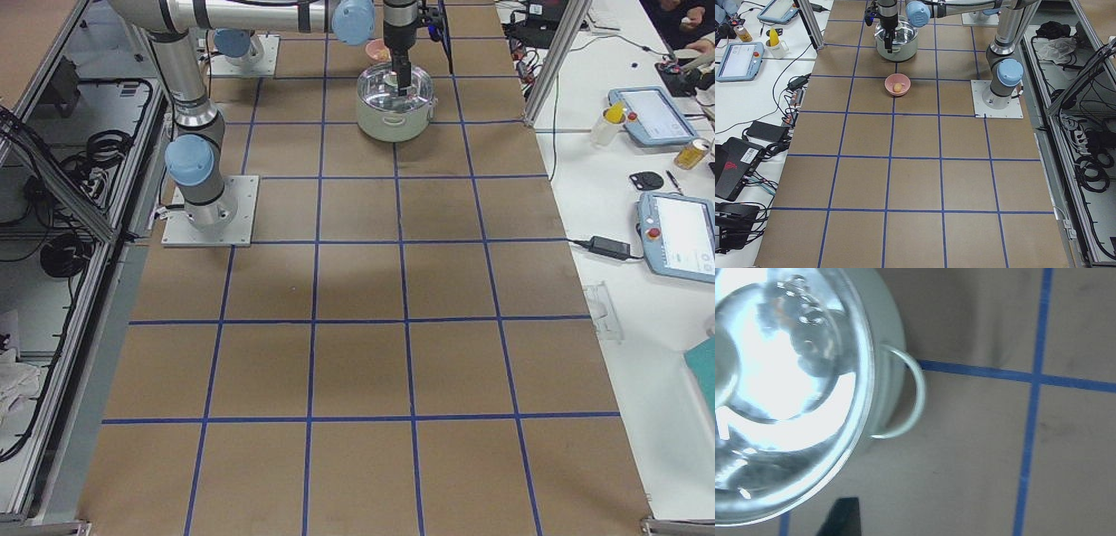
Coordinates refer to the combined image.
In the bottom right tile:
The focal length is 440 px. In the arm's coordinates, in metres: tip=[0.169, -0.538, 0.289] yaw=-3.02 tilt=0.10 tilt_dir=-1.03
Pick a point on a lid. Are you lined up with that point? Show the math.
Lid: at (777, 427)
Spot straight below the gripper: (982, 399)
Offset right in the image ≈ -0.181 m
Offset up in the image ≈ -0.015 m
Image right, in the arm's axes = (cos(yaw), sin(yaw)) = (cos(-3.02), sin(-3.02)) = (-0.993, -0.121)
Image up, in the arm's axes = (-sin(yaw), cos(yaw)) = (0.121, -0.993)
Move = offset right × image right + offset up × image up = -0.181 × (-0.993, -0.121) + (-0.015) × (0.121, -0.993) = (0.178, 0.037) m
Target = tip + move = (0.169, -0.538) + (0.178, 0.037) = (0.347, -0.501) m
Distance to move = √(0.178² + 0.037²) = 0.182 m
Lined up (within 0.02 m)? 0.182 ≥ 0.02, so no
